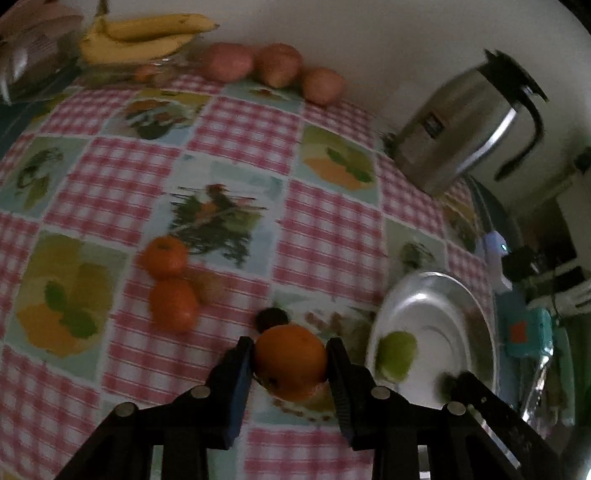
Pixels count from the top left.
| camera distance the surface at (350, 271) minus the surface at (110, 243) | 7.1 cm |
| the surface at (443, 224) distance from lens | 36.2 cm |
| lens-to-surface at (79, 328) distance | 14.6 cm |
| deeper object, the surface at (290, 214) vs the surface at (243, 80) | the surface at (243, 80) |
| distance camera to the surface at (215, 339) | 18.7 cm |
